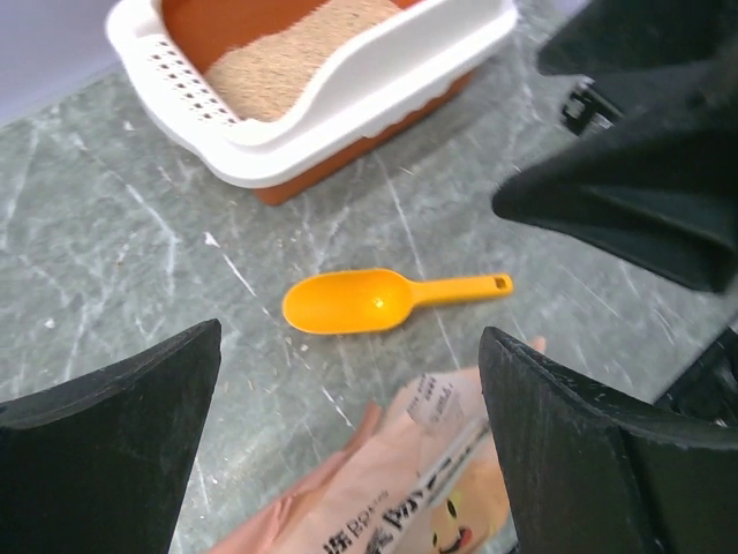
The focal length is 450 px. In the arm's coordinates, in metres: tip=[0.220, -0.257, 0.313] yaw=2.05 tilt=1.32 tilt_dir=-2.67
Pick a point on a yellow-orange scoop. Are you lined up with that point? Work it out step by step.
Yellow-orange scoop: at (364, 300)
Spot straight below the gripper: (343, 435)
Offset right in the picture ≈ 0.016 m
Offset up in the picture ≈ 0.125 m
Picture right, in the arm's axes = (cos(yaw), sin(yaw)) = (cos(2.05), sin(2.05)) = (-0.461, 0.887)
Picture up, in the arm's axes = (-sin(yaw), cos(yaw)) = (-0.887, -0.461)
Move = offset right × picture right + offset up × picture up = 0.016 × (-0.461, 0.887) + 0.125 × (-0.887, -0.461) = (-0.118, -0.043) m
Target = tip + move = (0.220, -0.257) + (-0.118, -0.043) = (0.102, -0.300) m
Length of the move = √((-0.118)² + (-0.043)²) = 0.126 m
Lined up (within 0.02 m)? 0.126 ≥ 0.02, so no
